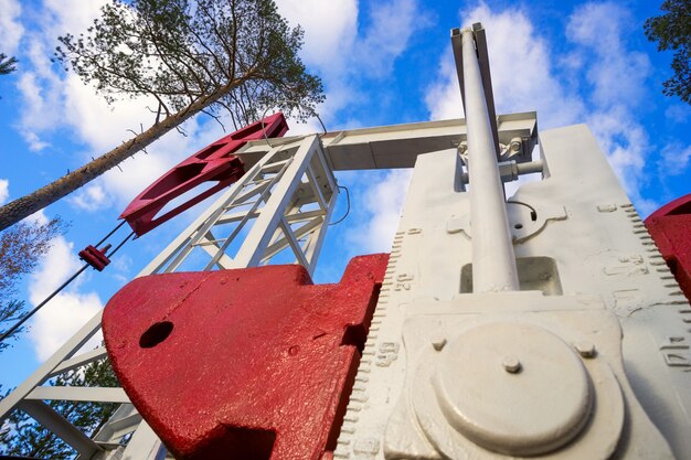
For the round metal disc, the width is 0.34m.
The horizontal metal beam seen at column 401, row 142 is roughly 0.41m across.
